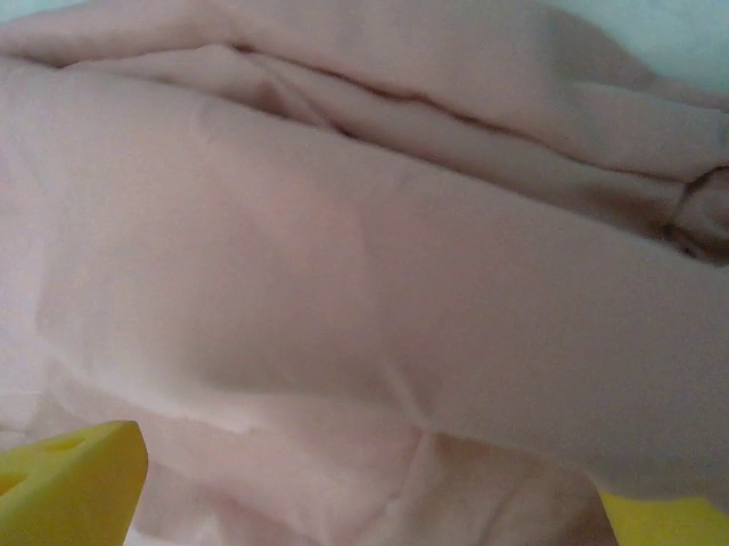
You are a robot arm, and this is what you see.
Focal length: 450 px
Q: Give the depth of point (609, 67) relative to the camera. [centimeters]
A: 10.0 centimeters
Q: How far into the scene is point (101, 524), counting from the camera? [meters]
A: 0.080 meters
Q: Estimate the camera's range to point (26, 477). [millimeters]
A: 69 millimeters
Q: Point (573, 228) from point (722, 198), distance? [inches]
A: 1.3 inches
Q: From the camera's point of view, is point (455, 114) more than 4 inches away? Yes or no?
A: Yes
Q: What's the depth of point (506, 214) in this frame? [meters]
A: 0.103 meters
